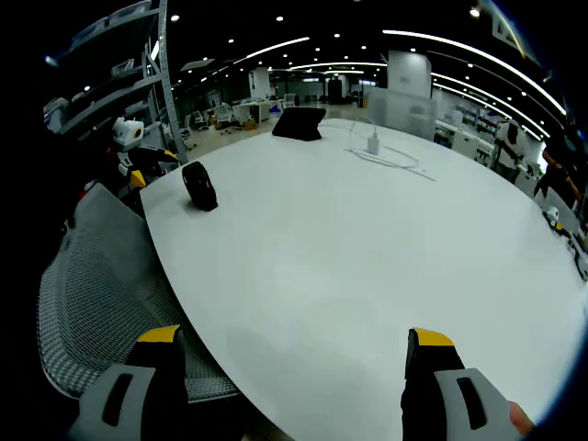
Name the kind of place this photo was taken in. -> A large open-plan office or workshop
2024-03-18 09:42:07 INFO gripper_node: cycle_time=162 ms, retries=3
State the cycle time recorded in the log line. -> The recorded cycle time is 162 ms.
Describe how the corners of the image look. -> The corners are dark, with heavy fisheye-style vignetting.
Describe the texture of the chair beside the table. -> It has a fine mesh texture.
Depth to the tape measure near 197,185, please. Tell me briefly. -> 33.9 cm.
